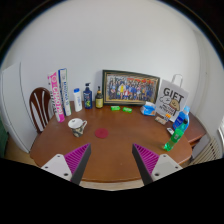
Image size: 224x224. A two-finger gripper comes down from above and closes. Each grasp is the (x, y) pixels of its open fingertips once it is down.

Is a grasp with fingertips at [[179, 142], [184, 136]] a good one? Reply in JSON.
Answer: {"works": false, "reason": "slips"}

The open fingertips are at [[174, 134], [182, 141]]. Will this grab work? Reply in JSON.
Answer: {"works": false, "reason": "finger_hits_object"}

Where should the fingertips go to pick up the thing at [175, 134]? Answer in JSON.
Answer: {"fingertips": [[174, 129], [182, 139]]}

